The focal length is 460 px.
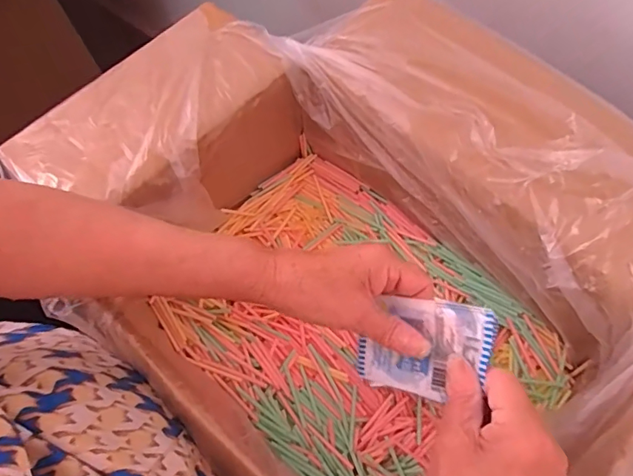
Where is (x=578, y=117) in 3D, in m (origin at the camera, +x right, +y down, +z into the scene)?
(0.201, -0.092, 0.353)

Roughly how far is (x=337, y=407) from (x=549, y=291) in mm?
214

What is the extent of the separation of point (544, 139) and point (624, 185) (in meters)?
0.067

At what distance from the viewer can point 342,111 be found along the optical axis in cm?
41.2

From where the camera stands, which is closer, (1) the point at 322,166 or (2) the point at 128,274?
(2) the point at 128,274

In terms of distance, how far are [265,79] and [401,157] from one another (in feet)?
0.453

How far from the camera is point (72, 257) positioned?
28.1cm

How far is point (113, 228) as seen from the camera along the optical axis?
286 mm

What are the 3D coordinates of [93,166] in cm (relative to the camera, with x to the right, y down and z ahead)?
(-18.1, -5.8, 37.3)

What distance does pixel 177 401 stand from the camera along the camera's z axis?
12.63 inches

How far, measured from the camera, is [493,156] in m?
0.360

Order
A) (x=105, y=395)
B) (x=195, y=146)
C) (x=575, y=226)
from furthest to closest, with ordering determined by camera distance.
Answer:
(x=195, y=146)
(x=575, y=226)
(x=105, y=395)

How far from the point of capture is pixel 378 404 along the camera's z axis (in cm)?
43.4

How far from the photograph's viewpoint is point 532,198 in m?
0.358

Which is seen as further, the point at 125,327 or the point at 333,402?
the point at 333,402

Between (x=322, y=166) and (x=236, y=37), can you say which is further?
(x=322, y=166)

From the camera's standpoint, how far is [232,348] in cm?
44.5

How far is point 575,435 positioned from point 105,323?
1.174 ft

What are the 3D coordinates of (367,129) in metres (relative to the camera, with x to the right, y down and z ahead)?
(0.045, -0.096, 0.408)

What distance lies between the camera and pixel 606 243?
0.324m

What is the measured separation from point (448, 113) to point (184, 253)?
0.763 feet

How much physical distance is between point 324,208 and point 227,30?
8.22 inches

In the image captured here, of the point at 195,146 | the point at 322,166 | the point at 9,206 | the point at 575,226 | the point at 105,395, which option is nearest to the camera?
the point at 9,206
